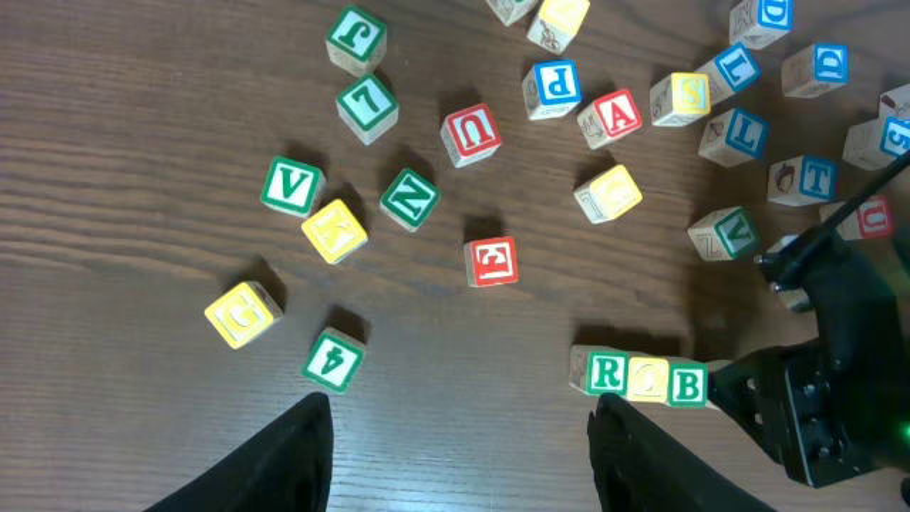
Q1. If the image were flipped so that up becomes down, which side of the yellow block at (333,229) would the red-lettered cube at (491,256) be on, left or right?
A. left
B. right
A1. B.

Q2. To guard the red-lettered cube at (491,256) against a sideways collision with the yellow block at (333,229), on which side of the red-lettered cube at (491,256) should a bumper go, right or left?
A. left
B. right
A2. A.

